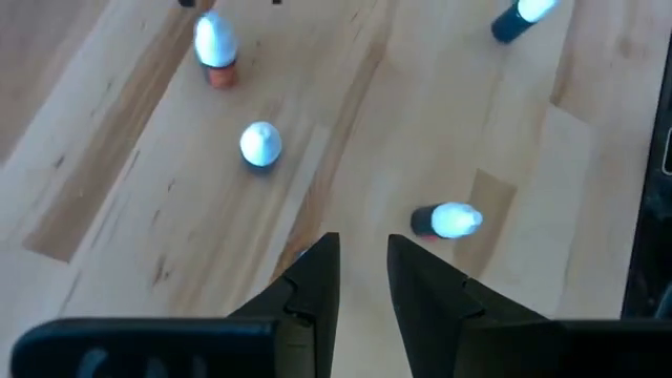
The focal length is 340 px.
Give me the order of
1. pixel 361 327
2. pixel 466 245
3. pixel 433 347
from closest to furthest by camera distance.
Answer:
pixel 433 347 < pixel 361 327 < pixel 466 245

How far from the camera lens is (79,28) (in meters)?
0.17

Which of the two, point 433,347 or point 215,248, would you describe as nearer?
point 433,347

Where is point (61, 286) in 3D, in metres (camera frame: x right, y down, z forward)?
(-0.125, 0.043, 0.152)

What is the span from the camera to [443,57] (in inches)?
8.76

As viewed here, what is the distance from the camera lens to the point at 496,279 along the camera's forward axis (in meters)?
0.21

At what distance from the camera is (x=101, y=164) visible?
163mm

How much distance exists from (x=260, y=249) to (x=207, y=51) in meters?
0.10

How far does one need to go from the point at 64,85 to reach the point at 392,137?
0.563 feet

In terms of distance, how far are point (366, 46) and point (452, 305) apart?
0.18m

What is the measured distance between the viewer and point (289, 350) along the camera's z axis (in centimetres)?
3.6

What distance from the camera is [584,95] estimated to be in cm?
25.1

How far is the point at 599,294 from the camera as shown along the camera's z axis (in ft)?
0.75

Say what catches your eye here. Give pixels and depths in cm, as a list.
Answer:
- upright bottle (260,144): 14.3 cm

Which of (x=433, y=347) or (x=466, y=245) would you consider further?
(x=466, y=245)

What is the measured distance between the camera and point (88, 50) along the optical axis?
168 millimetres

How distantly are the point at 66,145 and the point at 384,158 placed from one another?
16.2 cm

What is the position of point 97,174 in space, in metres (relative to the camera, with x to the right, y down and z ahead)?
(-0.116, -0.008, 0.162)
